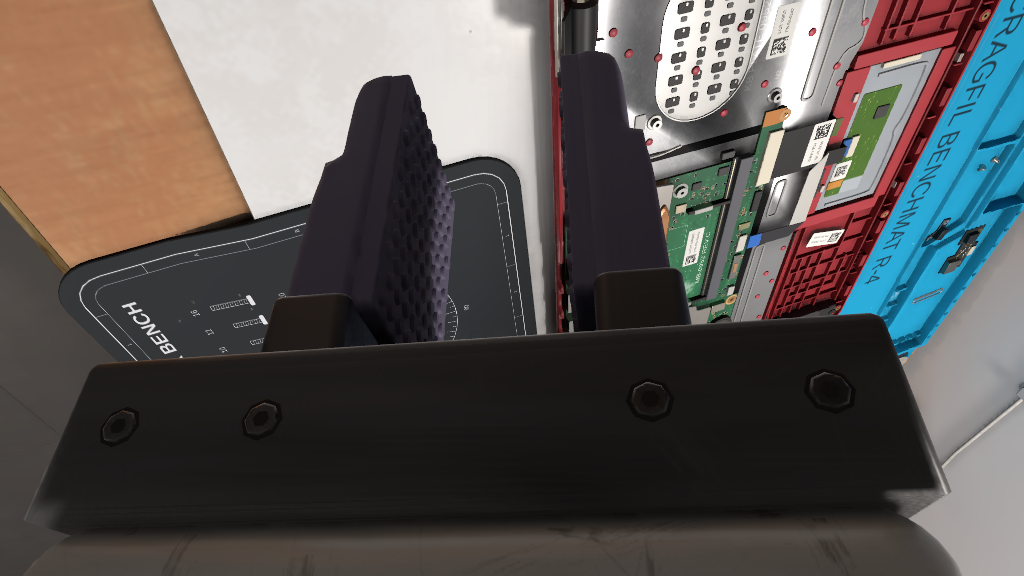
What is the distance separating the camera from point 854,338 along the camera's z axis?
64 mm

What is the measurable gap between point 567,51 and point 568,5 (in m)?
0.014

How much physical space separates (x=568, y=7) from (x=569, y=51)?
0.014m

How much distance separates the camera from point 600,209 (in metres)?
0.087

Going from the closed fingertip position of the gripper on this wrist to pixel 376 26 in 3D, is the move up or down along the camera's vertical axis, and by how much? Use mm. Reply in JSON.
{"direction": "up", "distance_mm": 56}

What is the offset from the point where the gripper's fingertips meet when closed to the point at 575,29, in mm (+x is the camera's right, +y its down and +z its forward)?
(24, -56, 78)

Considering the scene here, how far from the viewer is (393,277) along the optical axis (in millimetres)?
93

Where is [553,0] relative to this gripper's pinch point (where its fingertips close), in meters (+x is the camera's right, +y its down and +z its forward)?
(0.016, -0.065, 0.075)

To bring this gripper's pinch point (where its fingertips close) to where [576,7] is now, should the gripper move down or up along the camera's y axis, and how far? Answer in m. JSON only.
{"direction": "up", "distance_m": 0.062}

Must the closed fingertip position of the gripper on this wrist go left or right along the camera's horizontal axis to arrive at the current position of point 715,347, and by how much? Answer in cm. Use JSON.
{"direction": "right", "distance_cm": 2.4}

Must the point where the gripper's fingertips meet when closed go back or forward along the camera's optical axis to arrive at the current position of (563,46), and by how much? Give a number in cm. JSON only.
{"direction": "forward", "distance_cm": 7.3}

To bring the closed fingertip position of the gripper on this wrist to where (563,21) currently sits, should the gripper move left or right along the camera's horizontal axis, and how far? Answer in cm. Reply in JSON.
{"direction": "right", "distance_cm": 1.9}

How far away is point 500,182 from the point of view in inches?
10.29

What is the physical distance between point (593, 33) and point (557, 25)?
0.88 inches

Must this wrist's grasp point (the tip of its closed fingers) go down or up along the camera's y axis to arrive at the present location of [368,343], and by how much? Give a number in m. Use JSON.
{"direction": "down", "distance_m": 0.039}

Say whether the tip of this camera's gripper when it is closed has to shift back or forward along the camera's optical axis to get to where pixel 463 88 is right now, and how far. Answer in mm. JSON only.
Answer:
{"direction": "forward", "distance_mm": 100}

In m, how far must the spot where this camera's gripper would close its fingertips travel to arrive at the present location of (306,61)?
0.109

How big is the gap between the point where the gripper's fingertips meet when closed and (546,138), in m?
0.133

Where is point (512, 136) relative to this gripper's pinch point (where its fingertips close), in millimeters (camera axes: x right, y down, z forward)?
(3, -31, 122)

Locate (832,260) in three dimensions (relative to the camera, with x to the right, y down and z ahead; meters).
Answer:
(0.202, -0.017, 0.381)
